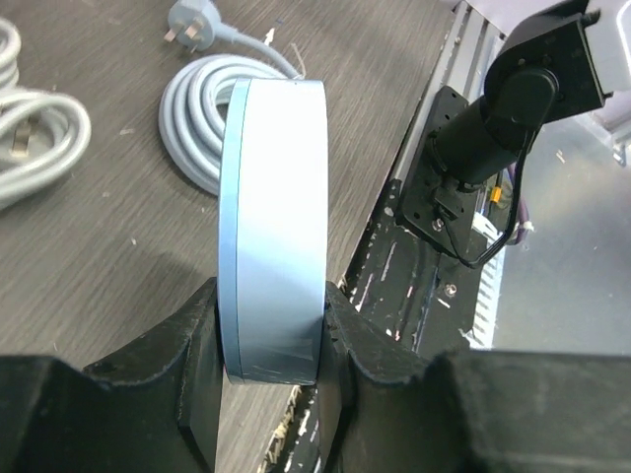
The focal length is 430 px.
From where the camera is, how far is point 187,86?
0.883 ft

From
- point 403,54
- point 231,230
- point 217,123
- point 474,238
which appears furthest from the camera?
point 403,54

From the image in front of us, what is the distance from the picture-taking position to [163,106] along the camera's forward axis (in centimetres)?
27.0

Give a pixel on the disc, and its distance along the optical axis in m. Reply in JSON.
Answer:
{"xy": [275, 218], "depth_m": 0.105}

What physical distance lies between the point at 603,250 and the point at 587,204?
0.059 meters

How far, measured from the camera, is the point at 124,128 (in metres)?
0.264

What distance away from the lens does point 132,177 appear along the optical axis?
25.3 cm

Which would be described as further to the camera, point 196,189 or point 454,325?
point 454,325

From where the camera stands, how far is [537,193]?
478mm

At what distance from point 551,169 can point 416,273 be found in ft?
0.916

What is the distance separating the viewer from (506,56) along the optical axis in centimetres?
30.9

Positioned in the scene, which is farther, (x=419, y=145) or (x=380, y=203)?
(x=419, y=145)

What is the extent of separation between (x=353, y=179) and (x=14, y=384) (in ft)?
1.076

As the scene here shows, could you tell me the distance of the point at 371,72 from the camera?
42.4cm

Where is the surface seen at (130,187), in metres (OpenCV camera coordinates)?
(-0.113, -0.030, 0.250)

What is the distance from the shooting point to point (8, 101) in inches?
7.56

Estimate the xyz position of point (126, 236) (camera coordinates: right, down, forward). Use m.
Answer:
(-0.109, 0.000, 0.237)

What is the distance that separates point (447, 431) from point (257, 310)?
0.247 ft
